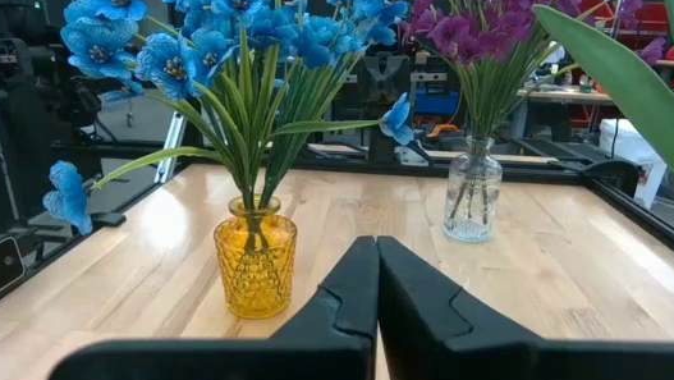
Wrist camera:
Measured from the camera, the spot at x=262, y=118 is 29.8 cm away.
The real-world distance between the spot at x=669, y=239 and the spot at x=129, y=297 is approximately 63.7 cm.
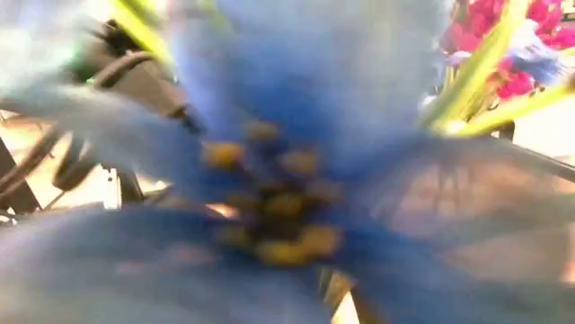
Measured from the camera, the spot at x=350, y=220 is 7.0 cm away.
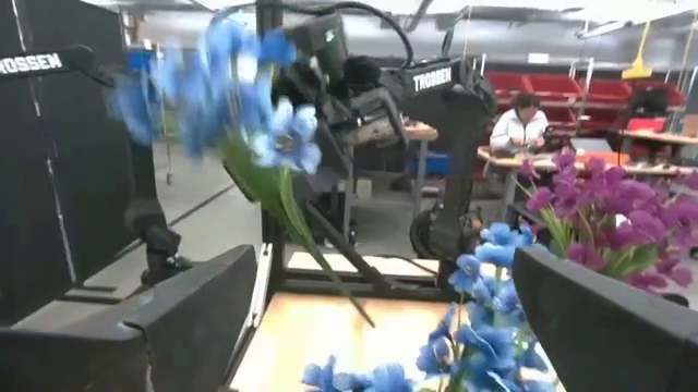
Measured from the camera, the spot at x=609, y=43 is 389.0 cm away.
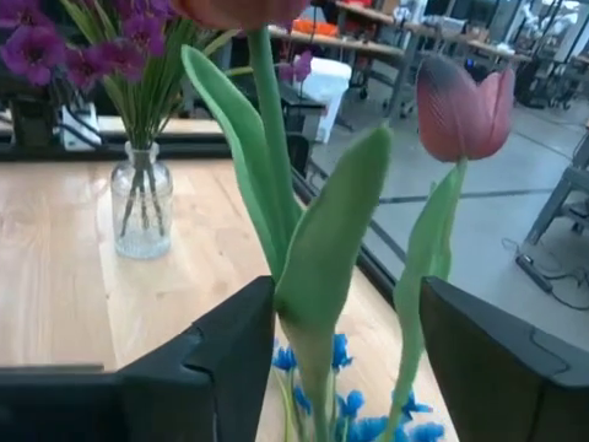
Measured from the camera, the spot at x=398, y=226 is 233.7 cm away.
